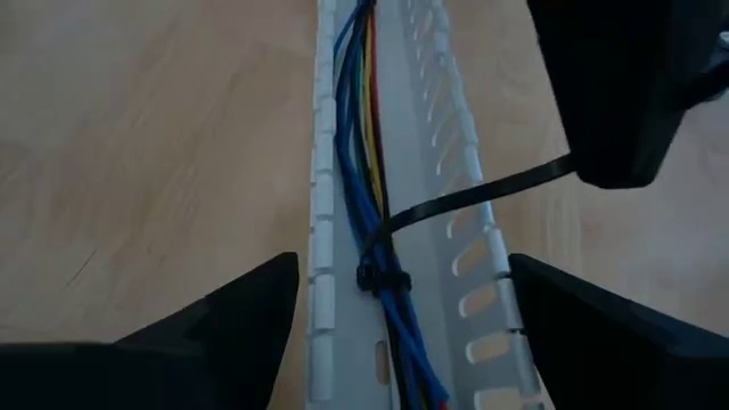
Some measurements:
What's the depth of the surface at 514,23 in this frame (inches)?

10 inches

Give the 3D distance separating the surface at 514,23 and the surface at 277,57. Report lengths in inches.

7 inches

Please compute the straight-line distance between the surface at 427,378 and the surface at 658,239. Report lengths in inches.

6 inches

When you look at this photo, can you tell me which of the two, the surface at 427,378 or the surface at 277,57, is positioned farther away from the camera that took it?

the surface at 277,57

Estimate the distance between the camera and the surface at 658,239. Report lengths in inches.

7 inches

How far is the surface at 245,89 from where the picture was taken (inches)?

7 inches

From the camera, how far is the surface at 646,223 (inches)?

8 inches

